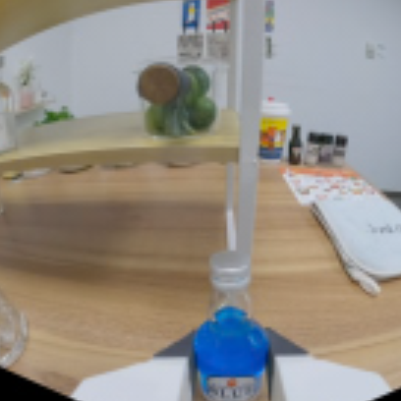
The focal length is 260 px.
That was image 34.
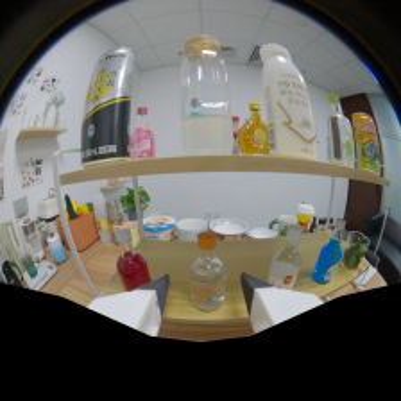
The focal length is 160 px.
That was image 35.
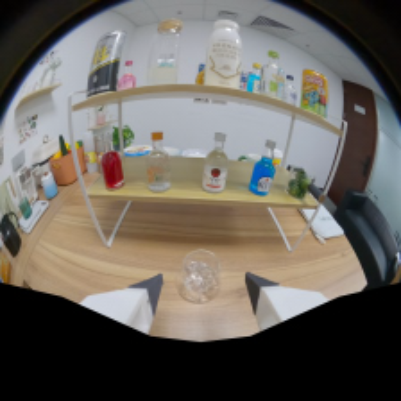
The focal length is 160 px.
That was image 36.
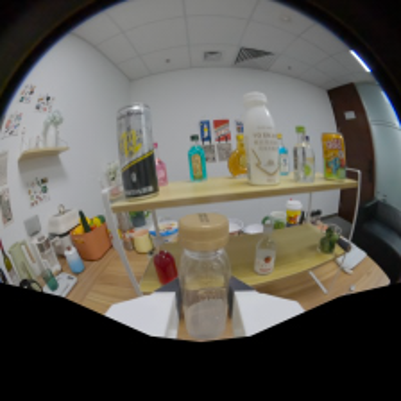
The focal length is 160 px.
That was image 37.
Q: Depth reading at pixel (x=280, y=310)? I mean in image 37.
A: 2.3 in from the camera.
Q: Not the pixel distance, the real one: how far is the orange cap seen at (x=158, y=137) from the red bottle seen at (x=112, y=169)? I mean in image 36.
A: It comes to 3.9 in.
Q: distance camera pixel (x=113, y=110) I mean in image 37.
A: It's roughly 53.3 in from the lens.
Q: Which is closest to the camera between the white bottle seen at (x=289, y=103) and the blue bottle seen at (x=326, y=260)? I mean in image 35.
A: Should be the white bottle.
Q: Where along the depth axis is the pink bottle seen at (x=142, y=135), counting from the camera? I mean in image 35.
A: It's about 8.6 in away.
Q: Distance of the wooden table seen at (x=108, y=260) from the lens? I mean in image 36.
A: It's roughly 11.8 in from the lens.
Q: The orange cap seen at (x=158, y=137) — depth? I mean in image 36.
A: It's about 8.4 in away.
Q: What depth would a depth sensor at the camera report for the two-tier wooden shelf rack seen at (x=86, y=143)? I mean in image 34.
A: 6.9 in or so.
